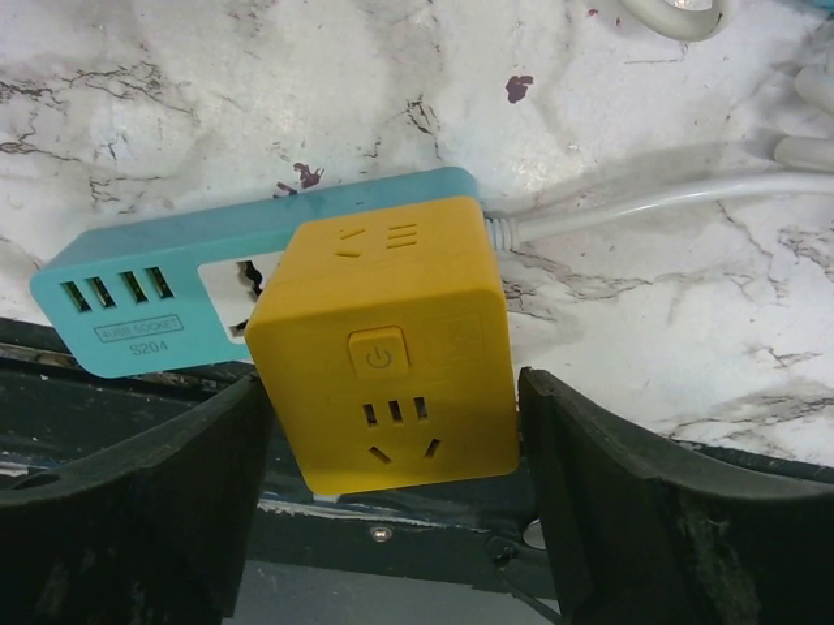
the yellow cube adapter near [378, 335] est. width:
0.058 meters.
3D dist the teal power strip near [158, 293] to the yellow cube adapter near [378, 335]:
0.105 meters.
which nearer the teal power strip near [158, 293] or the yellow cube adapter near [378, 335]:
The yellow cube adapter.
